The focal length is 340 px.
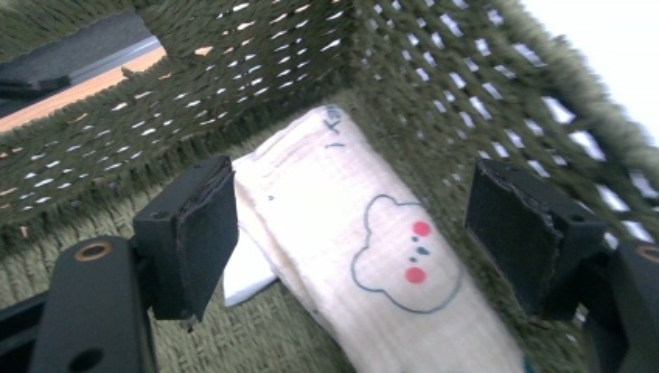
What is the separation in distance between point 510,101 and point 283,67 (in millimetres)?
120

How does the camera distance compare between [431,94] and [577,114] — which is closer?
[577,114]

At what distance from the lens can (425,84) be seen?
142mm

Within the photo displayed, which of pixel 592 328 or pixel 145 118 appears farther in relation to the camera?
pixel 145 118

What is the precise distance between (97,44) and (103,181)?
1127 mm

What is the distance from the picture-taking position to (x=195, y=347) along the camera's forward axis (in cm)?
17.0

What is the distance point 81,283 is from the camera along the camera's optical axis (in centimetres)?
6.1

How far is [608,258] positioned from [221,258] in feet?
0.307

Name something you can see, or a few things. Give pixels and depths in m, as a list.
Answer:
- folded cloth [373,263]: 0.177 m

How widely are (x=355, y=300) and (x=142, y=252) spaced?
12.0 cm

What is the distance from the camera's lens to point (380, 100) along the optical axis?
0.187 m

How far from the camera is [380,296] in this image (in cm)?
17.1

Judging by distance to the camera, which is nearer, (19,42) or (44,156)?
(19,42)

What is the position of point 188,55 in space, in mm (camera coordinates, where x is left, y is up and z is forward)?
(60, 56, 144)

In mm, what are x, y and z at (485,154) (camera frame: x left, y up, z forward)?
(-60, 12, 129)

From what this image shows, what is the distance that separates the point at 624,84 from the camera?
212mm

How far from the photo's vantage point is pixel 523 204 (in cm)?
8.2

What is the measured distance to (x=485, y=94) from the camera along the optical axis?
4.43 inches
